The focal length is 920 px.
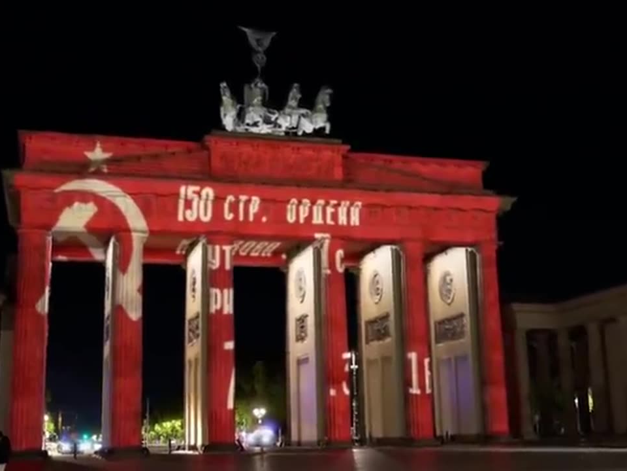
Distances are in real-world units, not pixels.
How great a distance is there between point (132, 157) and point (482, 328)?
19221mm

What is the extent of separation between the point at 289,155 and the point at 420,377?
41.9 feet

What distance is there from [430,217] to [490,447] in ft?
45.4

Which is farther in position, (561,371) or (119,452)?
(561,371)

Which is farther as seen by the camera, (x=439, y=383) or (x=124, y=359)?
(x=439, y=383)

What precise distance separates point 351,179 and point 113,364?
14.8 meters

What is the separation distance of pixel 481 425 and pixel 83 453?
128 ft

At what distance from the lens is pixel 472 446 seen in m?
39.8

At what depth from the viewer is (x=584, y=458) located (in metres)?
21.4

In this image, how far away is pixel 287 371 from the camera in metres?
50.9

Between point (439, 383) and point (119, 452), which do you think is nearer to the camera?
point (119, 452)

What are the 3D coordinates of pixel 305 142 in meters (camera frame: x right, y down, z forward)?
(-0.40, -4.60, 45.90)

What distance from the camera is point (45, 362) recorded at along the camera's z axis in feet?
138

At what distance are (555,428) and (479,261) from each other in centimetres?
1568

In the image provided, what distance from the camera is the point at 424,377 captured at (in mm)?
45462

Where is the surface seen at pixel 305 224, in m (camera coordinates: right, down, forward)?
(-0.40, -0.53, 45.15)

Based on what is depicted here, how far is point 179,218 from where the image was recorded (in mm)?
43561

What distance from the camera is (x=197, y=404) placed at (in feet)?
148

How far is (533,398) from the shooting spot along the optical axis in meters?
54.5

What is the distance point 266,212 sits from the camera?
147 feet

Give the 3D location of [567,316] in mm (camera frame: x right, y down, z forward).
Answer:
(14922, 4732, 53711)
